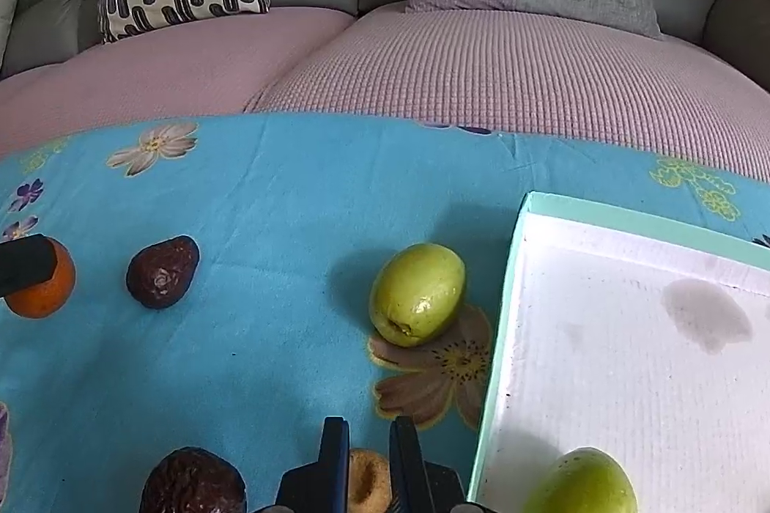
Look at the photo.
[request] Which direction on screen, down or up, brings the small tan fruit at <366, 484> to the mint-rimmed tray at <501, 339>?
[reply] up
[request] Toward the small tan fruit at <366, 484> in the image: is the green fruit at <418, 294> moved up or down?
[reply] down
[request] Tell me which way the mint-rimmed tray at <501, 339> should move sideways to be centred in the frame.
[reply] left
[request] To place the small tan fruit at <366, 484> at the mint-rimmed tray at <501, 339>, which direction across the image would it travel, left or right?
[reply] right
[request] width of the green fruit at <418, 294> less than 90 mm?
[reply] yes
